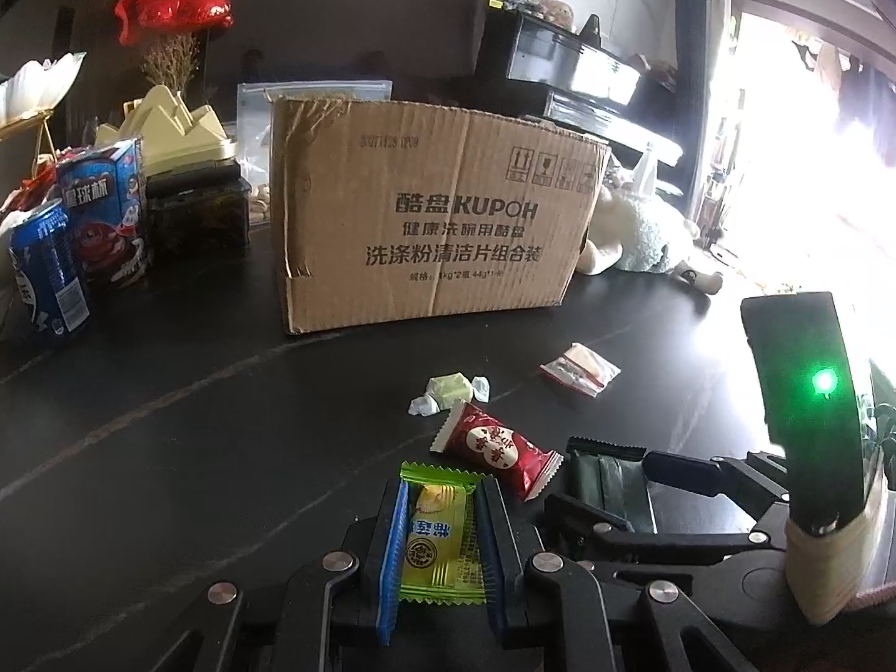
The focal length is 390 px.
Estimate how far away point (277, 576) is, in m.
0.14
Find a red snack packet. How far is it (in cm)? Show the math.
Position in the image: (471, 435)
Opposite edges: (444, 423), (549, 480)
Size in the image = sqrt((549 - 444)**2 + (480 - 423)**2) = 119 px
True size ~ 6.1 cm
Distance = focal length * true size / size in the image = 390 * 6.1 / 119 = 20.0 cm
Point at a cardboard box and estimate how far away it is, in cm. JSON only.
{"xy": [406, 208], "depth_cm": 20.4}
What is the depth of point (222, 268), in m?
0.30
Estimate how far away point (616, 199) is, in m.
0.41
